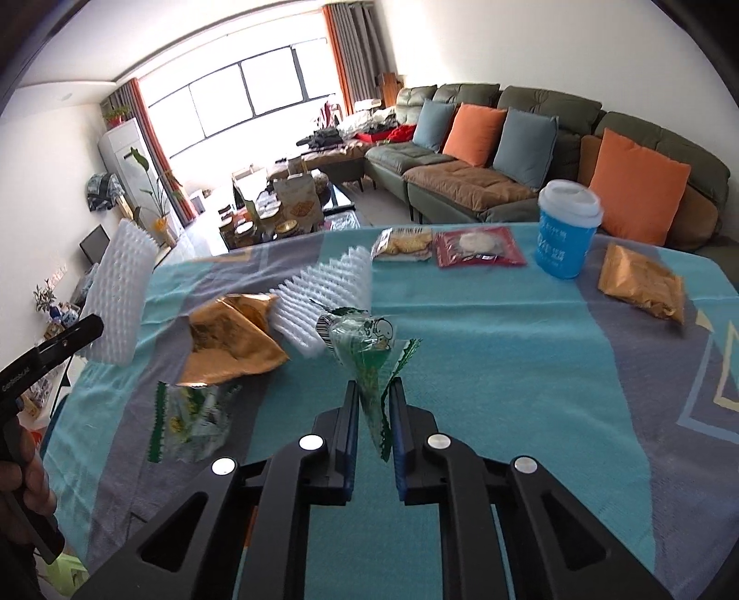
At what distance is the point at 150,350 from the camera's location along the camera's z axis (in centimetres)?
24.2

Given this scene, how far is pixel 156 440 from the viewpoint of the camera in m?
0.139

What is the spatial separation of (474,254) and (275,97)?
513.7 cm

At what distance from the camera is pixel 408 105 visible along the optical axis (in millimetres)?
2151

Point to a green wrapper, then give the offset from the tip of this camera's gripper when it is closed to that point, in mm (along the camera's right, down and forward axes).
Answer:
(369, 351), offset (-2, -24, -17)

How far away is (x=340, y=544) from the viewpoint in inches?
4.45

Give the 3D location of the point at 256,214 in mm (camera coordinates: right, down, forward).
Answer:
(-468, -428, 1017)

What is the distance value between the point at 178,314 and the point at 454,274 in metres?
0.303

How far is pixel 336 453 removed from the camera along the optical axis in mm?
76

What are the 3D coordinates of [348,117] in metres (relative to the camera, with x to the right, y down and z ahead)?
(-0.255, -2.212, 2.500)

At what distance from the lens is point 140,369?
0.226m

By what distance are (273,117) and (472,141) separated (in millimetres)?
3951

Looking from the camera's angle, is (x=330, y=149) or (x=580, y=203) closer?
(x=580, y=203)

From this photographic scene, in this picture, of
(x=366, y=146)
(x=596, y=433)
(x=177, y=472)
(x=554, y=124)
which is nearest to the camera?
(x=596, y=433)

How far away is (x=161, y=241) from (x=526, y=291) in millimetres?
3622

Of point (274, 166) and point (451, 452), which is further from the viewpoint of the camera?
point (274, 166)

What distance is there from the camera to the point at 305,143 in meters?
3.071

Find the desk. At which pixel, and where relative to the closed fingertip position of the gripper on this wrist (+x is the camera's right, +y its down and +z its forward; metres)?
[508, 351], offset (0.092, -0.016, 0.049)

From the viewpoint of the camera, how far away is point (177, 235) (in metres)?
2.725
